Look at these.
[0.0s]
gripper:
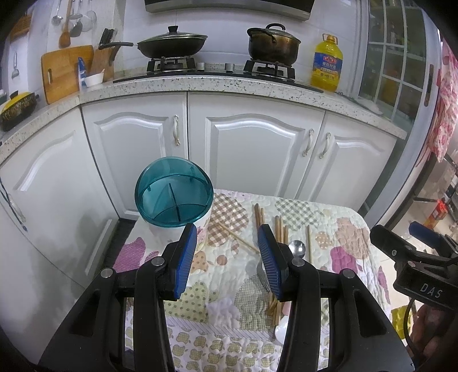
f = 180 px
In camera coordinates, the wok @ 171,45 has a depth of 50.8 cm.
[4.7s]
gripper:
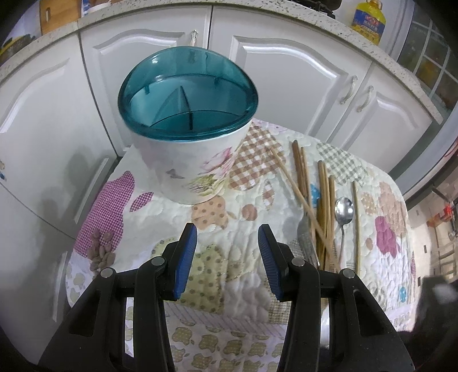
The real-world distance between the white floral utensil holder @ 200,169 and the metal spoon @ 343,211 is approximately 20.9 cm.
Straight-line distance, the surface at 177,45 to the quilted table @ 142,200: 41.2 cm.
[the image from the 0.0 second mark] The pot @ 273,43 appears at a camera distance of 48.6 cm.
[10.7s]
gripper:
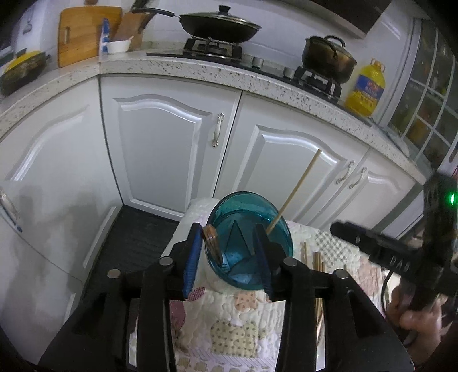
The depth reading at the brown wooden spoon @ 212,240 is 10.8 cm.
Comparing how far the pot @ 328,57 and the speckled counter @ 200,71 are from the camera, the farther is the pot.
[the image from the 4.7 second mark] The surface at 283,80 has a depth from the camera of 39.8 cm.
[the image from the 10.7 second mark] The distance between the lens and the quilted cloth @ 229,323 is 22.2 cm.
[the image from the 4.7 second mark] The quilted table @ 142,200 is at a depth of 19.6 cm.
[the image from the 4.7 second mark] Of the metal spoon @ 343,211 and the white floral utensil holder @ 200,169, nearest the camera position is the white floral utensil holder.
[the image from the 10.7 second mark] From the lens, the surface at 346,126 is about 37.4 cm away.
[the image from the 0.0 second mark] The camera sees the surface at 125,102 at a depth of 46.4 cm.
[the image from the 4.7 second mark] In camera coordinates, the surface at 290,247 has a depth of 18.6 cm.
